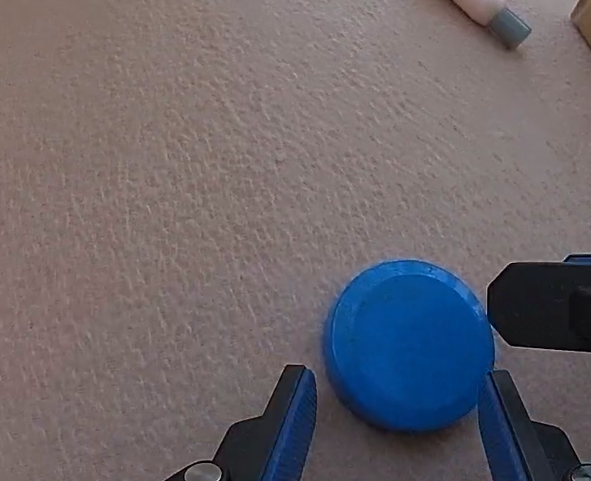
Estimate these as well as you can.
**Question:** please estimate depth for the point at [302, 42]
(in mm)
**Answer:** I'd say 193 mm.

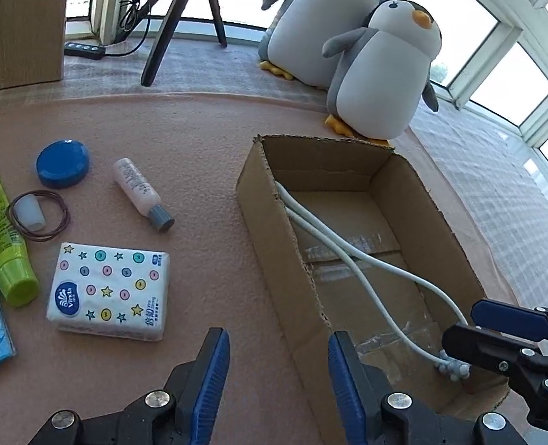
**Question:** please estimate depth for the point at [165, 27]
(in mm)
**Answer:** I'd say 327 mm.

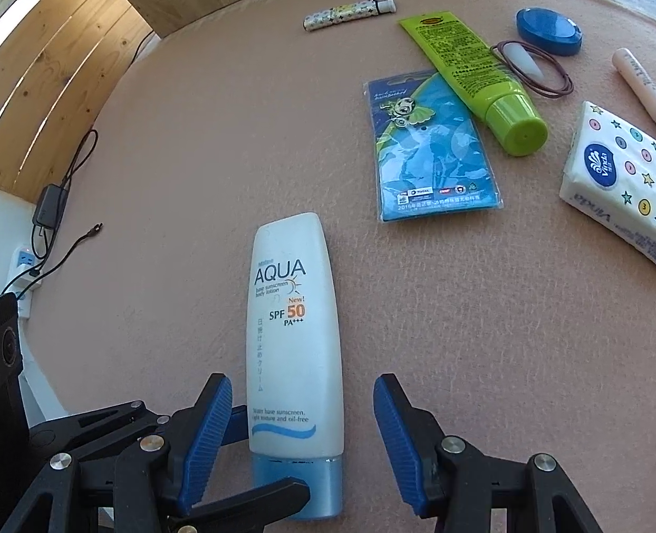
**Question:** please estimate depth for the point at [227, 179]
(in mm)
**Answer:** I'd say 218 mm.

